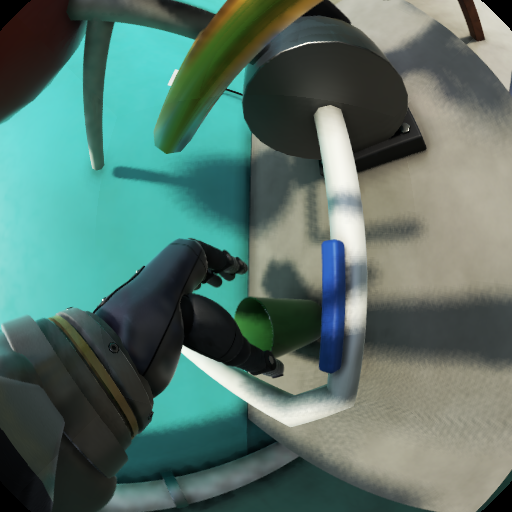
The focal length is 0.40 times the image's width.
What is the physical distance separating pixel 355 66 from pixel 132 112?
0.406 m

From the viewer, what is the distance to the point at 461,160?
11.6 cm

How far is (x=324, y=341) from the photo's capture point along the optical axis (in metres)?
0.110

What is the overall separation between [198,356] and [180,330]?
18.1cm

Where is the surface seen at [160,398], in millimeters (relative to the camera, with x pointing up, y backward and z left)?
(-255, -278, 171)

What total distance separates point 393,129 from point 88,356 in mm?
265

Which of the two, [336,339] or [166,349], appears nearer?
[166,349]

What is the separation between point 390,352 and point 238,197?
1.256ft

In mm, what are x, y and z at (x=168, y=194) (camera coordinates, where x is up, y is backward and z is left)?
(110, -333, 156)

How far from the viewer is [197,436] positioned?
29.9cm

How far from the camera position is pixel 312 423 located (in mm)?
235

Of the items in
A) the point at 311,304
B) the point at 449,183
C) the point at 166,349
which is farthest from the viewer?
the point at 311,304

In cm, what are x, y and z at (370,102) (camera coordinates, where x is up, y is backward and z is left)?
(13.0, -12.0, -9.7)

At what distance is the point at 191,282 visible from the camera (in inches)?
4.22

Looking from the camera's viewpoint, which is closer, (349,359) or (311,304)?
(349,359)

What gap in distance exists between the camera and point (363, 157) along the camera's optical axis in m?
0.191

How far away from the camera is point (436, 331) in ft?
0.446

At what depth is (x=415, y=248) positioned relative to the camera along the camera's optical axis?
166mm

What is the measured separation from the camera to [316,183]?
0.284 metres

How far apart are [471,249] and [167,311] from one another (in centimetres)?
24.1

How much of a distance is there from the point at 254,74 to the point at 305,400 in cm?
24.1

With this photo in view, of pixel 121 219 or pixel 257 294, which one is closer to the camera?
pixel 121 219

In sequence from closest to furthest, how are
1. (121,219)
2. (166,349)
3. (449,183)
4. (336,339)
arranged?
(166,349) → (336,339) → (449,183) → (121,219)
